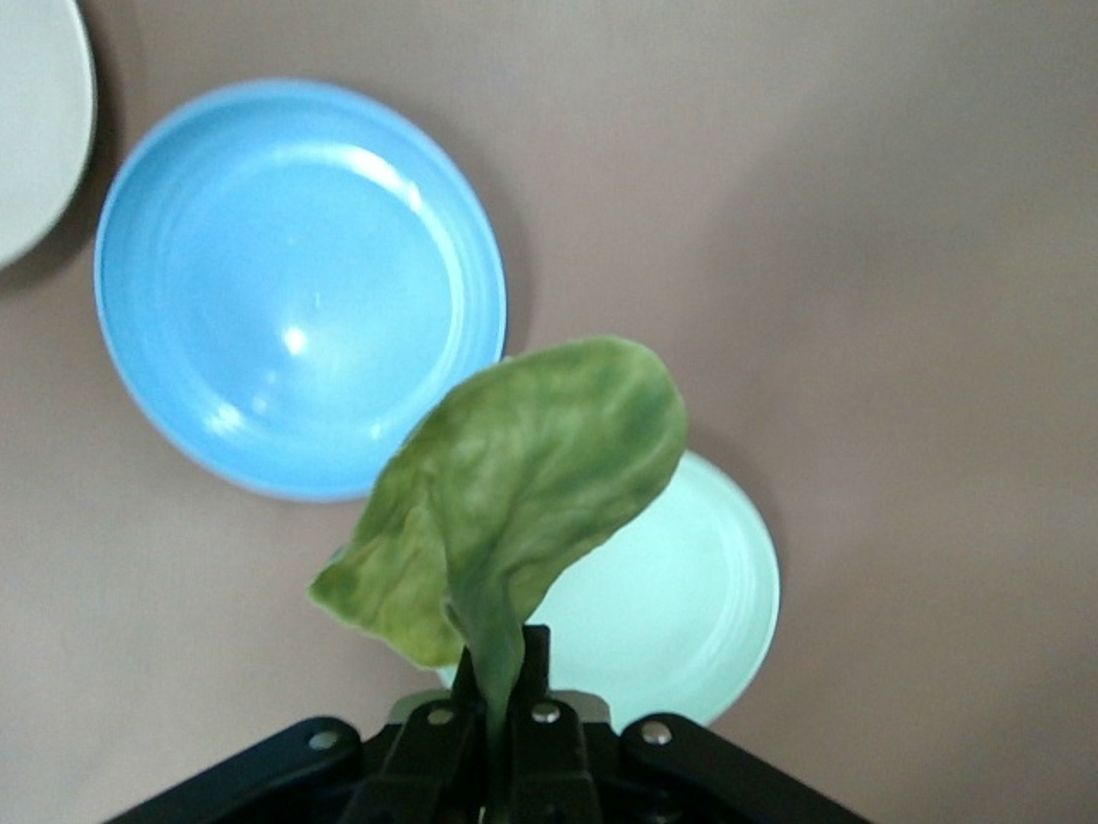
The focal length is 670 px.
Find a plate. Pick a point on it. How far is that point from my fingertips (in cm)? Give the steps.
Where the fingertips would meet: pixel (509, 656), depth ~ 16.4 cm
Plate: pixel (299, 270), depth ~ 33.8 cm
Ahead = object depth - fingertip depth = 33.8 - 16.4 = 17.4 cm
Right of the fingertips ~ -11.9 cm
Down from the fingertips ~ -13.3 cm
Total distance = sqrt(ahead**2 + right**2 + down**2) = sqrt(17.4**2 + (-11.9)**2 + (-13.3)**2) = 24.9 cm
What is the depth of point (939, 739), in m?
0.419
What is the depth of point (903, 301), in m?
0.348
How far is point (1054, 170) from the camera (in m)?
0.332
